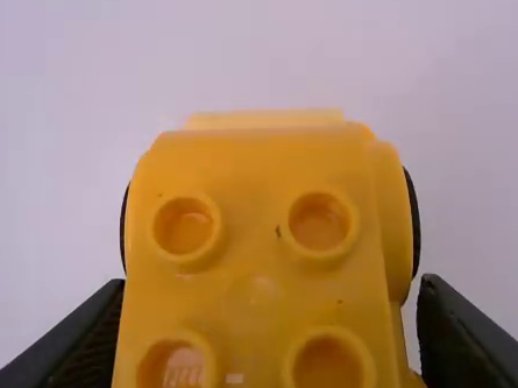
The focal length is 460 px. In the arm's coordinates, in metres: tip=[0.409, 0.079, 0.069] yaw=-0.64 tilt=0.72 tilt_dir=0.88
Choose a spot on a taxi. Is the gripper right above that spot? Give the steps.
Taxi: pixel (252, 237)
Going straight down, the gripper lands at: (273, 304)
Gap right in the picture ≈ -0.005 m
Gap up in the picture ≈ 0.013 m
Picture right, in the arm's axes = (cos(yaw), sin(yaw)) = (cos(-0.64), sin(-0.64)) = (0.802, -0.597)
Picture up, in the arm's axes = (-sin(yaw), cos(yaw)) = (0.597, 0.802)
Move = gap right * picture right + gap up * picture up = -0.005 * (0.802, -0.597) + 0.013 * (0.597, 0.802) = (0.004, 0.013) m
New position = tip + move = (0.409, 0.079) + (0.004, 0.013) = (0.413, 0.092) m
Distance to move = sqrt(0.004^2 + 0.013^2) = 0.014 m
Lined up (within 0.02 m)? 0.014 < 0.02, so yes
